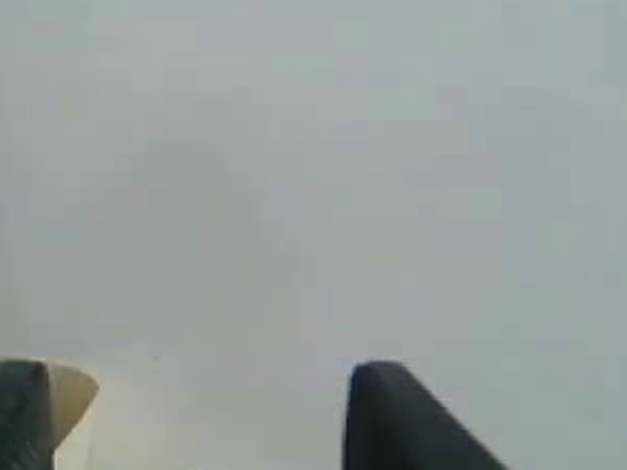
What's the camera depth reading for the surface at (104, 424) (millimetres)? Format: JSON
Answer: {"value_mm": 787}
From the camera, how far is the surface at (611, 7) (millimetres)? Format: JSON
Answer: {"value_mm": 648}
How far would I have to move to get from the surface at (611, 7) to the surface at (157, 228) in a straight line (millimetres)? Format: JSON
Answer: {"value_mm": 333}
